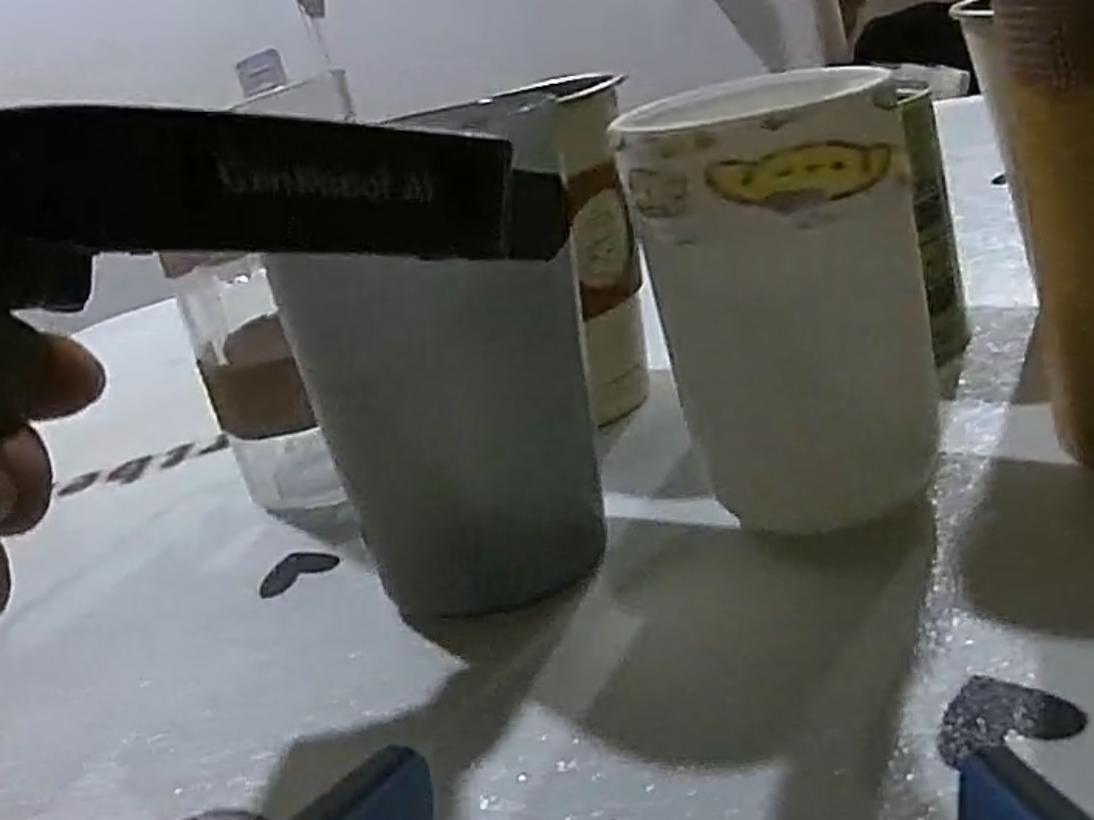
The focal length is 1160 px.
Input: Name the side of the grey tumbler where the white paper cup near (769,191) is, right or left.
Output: right
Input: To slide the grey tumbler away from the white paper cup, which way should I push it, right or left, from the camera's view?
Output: left
